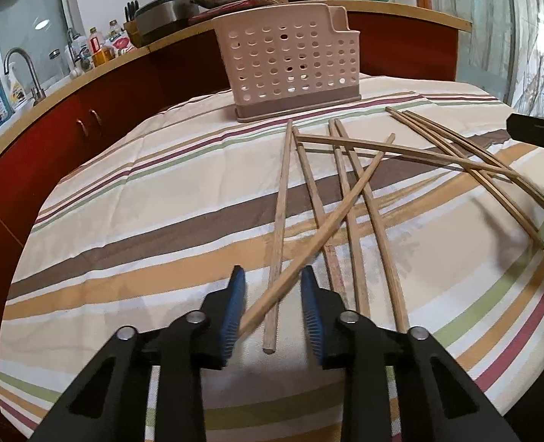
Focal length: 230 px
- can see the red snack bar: 0
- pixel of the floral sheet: floral sheet not visible
- pixel (331, 83) z-depth: 27 centimeters
